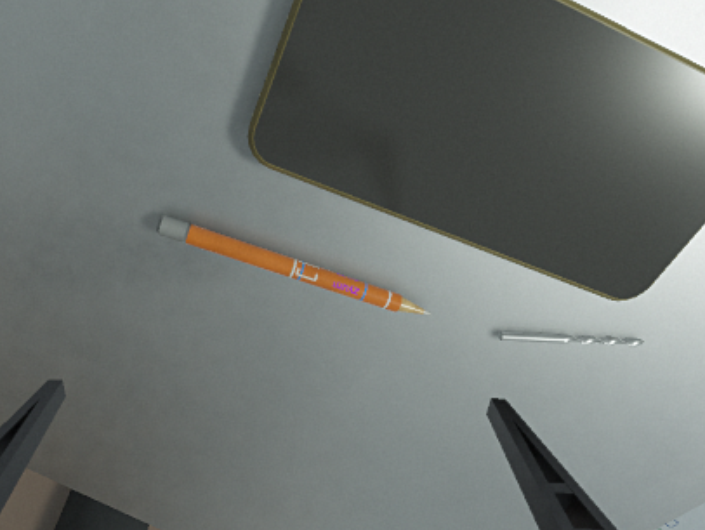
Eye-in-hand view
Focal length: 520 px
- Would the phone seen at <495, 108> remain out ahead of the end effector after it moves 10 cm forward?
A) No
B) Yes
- A)
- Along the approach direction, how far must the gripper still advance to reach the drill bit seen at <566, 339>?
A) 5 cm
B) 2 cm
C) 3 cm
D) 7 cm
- D)
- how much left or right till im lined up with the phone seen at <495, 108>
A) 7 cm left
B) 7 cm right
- B)
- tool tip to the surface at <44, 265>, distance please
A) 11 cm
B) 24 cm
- A)
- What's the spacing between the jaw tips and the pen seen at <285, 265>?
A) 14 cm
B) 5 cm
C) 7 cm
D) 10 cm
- C)
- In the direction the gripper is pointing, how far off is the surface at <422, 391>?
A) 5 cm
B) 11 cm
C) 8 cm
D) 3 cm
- C)
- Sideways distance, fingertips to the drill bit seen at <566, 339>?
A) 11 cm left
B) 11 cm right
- B)
